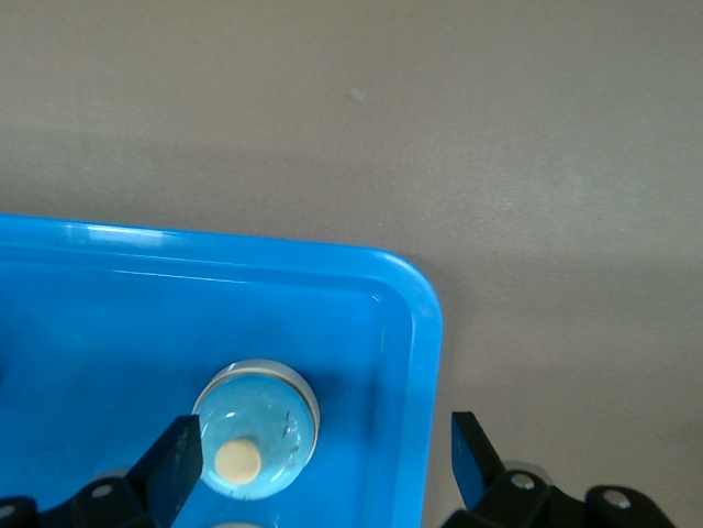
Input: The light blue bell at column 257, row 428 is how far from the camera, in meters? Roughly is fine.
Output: around 0.19 m
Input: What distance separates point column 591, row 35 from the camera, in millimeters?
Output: around 213 mm
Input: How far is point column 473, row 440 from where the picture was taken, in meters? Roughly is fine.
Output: around 0.13 m
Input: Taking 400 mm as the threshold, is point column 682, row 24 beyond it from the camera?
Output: no
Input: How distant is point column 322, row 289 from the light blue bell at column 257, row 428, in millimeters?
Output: around 72 mm
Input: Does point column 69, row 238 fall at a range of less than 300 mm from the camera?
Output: yes
